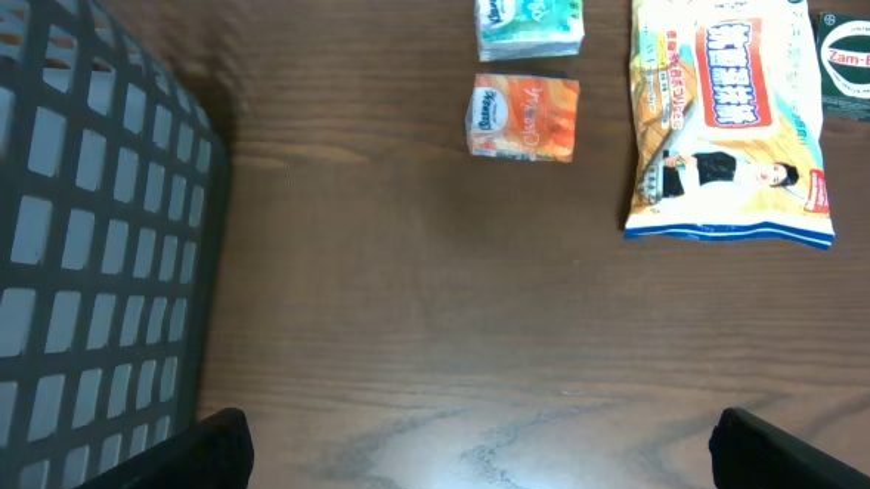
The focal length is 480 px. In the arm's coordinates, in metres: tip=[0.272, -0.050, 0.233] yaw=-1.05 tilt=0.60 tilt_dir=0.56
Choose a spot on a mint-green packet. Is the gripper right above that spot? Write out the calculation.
Mint-green packet: at (526, 28)
Where the gripper would land: (484, 364)
Error right in the picture: about 0.028 m
Error up in the picture: about 0.230 m
Picture right, in the arm's axes = (cos(yaw), sin(yaw)) = (cos(-1.05), sin(-1.05)) = (0.498, -0.867)
Picture up, in the arm's axes = (-sin(yaw), cos(yaw)) = (0.867, 0.498)
Move = error right * picture right + error up * picture up = 0.028 * (0.498, -0.867) + 0.230 * (0.867, 0.498) = (0.213, 0.090) m
New position = tip + move = (0.272, -0.050) + (0.213, 0.090) = (0.485, 0.040) m
Distance to move = sqrt(0.213^2 + 0.090^2) = 0.231 m
Lined up (within 0.02 m)? 0.231 >= 0.02, so no
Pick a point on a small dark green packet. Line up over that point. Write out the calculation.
Small dark green packet: at (861, 45)
Where the gripper would land: (484, 364)
Error right in the picture: about 0.256 m
Error up in the picture: about 0.217 m
Picture right, in the arm's axes = (cos(yaw), sin(yaw)) = (cos(-1.05), sin(-1.05)) = (0.498, -0.867)
Picture up, in the arm's axes = (-sin(yaw), cos(yaw)) = (0.867, 0.498)
Move = error right * picture right + error up * picture up = 0.256 * (0.498, -0.867) + 0.217 * (0.867, 0.498) = (0.316, -0.114) m
New position = tip + move = (0.272, -0.050) + (0.316, -0.114) = (0.588, -0.164) m
Distance to move = sqrt(0.316^2 + (-0.114)^2) = 0.336 m
Lined up before the move (within 0.02 m)? 0.336 >= 0.02, so no
